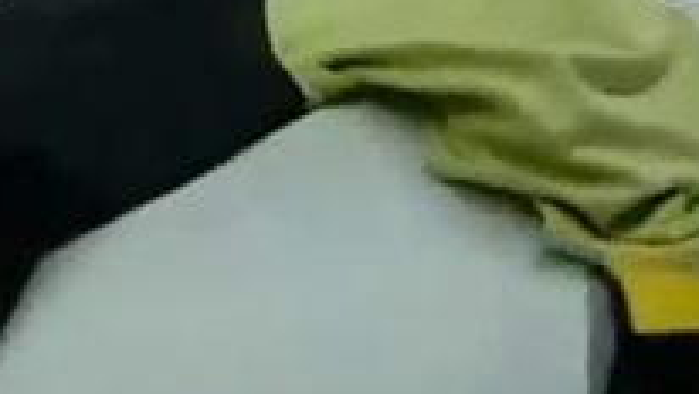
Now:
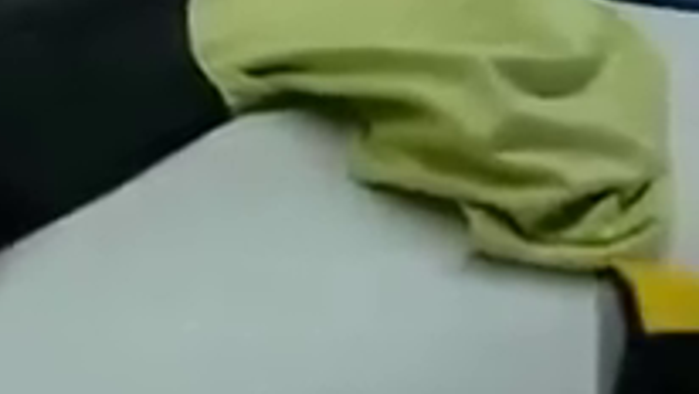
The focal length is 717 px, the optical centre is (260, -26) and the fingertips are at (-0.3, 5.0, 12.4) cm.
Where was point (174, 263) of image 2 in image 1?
[250, 255]
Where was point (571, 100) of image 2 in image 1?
[641, 98]
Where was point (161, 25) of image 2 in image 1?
[237, 19]
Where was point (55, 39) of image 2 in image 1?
[127, 31]
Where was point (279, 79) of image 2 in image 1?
[358, 74]
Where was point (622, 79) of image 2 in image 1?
[689, 80]
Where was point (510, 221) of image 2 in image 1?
[583, 219]
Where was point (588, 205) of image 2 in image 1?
[657, 204]
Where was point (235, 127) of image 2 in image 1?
[313, 120]
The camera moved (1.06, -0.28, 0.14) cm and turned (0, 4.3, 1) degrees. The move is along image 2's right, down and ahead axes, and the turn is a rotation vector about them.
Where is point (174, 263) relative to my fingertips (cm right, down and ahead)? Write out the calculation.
In image 1: (250, 255)
Lens distortion: too large to triangulate
Depth ≈ 23.0 cm
Right of the camera ≈ -2.9 cm
Down from the camera ≈ 9.9 cm
From the fingertips = (right, down, depth) - fingertips = (-2.9, 9.9, 23.0) - (-0.3, 5.0, 12.4) = (-2.6, 4.9, 10.6) cm
Between the fingers? no
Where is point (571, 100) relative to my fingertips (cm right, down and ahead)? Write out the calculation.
In image 1: (641, 98)
Lens distortion: too large to triangulate
Depth ≈ 29.7 cm
Right of the camera ≈ 14.0 cm
Down from the camera ≈ 5.6 cm
From the fingertips = (right, down, depth) - fingertips = (14.0, 5.6, 29.7) - (-0.3, 5.0, 12.4) = (14.3, 0.6, 17.3) cm
Between the fingers? no
